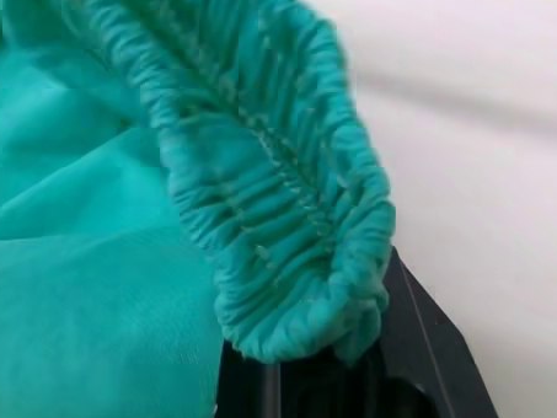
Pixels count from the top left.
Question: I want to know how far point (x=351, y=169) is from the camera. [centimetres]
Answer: 6.2 centimetres

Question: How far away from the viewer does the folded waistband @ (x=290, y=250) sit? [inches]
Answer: 2.6 inches

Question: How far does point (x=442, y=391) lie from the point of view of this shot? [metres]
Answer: 0.060 metres

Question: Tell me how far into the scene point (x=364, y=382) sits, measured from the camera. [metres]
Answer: 0.063 metres

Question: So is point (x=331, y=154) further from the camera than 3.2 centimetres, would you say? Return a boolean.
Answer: true

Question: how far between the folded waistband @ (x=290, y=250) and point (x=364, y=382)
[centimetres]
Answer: 1.9 centimetres

